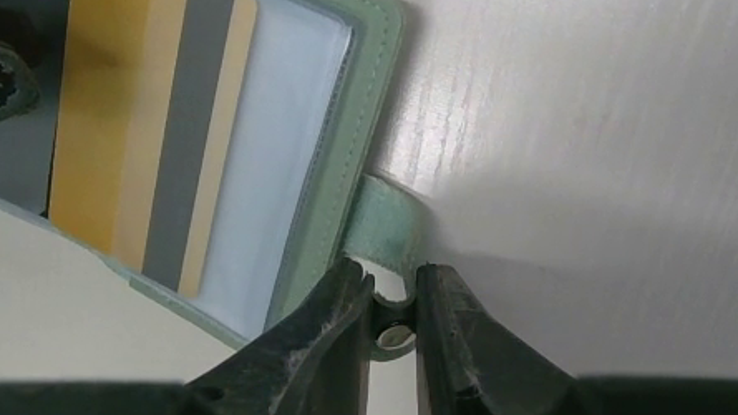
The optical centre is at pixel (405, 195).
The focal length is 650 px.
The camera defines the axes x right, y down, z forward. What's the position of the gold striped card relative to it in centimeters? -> (-6.3, -4.1, 16.4)
